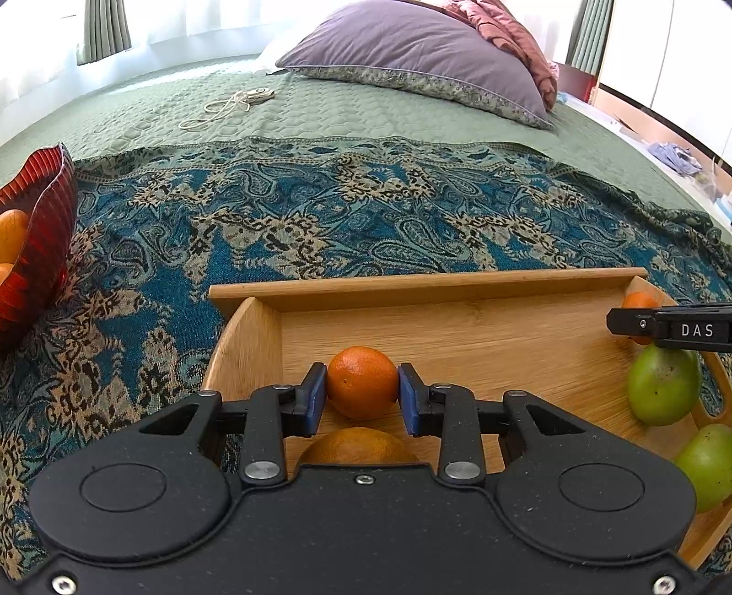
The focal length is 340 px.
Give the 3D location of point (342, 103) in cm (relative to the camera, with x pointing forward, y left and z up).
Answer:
(56.7, 3.9, 34.3)

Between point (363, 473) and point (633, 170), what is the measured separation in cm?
85.7

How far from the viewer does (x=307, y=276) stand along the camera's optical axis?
9.30 inches

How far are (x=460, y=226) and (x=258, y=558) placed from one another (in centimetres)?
29.4

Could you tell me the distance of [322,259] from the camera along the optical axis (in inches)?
9.84

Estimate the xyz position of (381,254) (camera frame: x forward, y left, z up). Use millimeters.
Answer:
(261, -13, 27)

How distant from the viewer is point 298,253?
25.4 centimetres

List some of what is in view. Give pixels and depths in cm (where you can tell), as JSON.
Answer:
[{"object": "red bowl", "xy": [41, 220]}, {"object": "patterned blanket", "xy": [320, 220], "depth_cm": 28.4}, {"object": "wooden tray", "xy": [457, 279], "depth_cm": 21.2}]

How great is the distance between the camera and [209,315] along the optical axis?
0.20m

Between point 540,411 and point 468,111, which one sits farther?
point 468,111

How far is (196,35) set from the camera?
999mm

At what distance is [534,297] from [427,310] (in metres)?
0.09

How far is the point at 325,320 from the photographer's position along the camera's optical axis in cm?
19.9

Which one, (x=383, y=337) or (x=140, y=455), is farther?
(x=383, y=337)

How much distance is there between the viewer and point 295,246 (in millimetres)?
259

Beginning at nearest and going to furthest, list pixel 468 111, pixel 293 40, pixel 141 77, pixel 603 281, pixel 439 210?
pixel 603 281
pixel 439 210
pixel 468 111
pixel 293 40
pixel 141 77

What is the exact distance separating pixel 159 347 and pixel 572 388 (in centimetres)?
25.2

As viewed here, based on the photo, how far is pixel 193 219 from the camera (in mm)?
261
